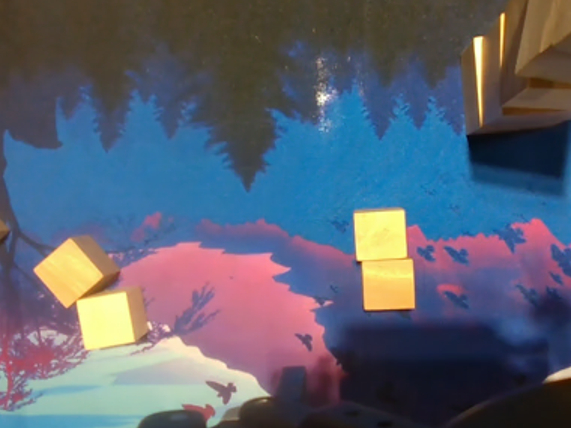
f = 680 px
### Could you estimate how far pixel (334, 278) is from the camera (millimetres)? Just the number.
425

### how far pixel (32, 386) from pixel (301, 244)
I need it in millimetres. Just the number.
191

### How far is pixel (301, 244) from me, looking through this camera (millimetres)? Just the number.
426

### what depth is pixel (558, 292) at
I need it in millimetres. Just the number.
415

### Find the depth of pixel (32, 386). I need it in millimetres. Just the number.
441

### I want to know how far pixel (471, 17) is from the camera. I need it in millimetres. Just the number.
414

